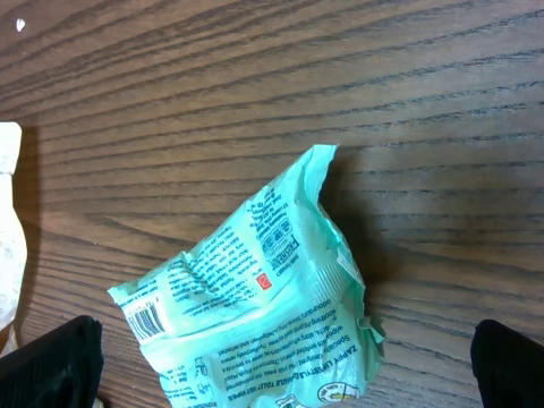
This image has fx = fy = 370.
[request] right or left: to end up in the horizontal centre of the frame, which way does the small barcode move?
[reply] right
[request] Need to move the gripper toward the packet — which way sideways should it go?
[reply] left
